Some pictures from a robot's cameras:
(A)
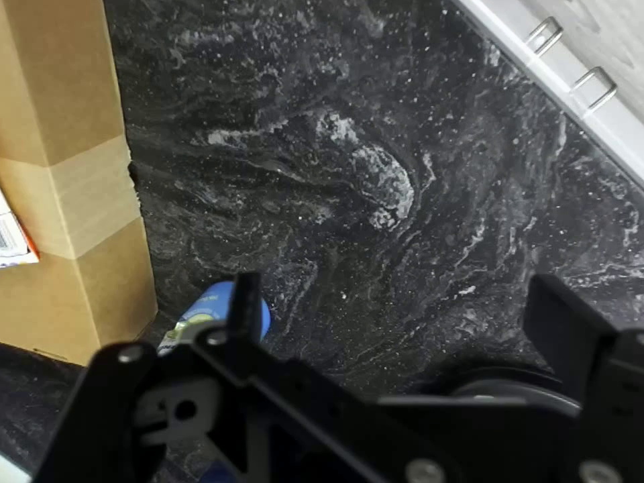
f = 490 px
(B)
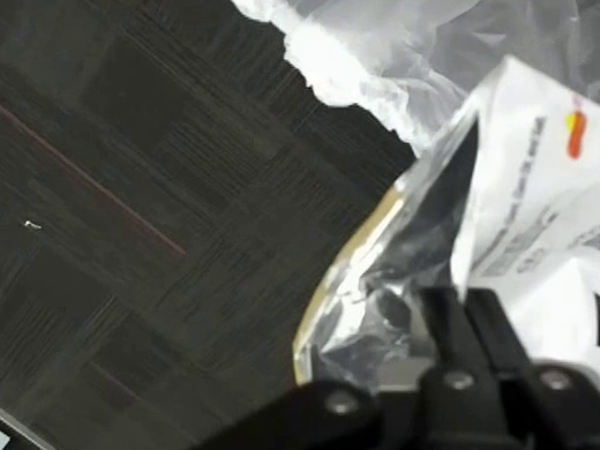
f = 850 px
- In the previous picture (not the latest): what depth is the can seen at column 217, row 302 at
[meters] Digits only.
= 0.415
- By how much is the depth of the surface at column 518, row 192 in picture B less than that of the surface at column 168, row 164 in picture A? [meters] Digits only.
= 0.228
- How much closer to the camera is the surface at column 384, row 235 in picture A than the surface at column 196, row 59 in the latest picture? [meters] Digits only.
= 1.126
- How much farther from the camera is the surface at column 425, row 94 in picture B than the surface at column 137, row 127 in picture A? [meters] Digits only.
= 0.189
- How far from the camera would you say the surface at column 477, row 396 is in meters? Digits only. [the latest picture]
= 0.122
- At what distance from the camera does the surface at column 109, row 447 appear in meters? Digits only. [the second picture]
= 2.283
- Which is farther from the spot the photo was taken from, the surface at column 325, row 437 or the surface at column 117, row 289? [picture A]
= surface at column 117, row 289
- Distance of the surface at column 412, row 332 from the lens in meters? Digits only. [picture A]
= 0.409
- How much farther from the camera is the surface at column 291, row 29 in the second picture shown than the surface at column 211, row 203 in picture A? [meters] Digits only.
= 0.167
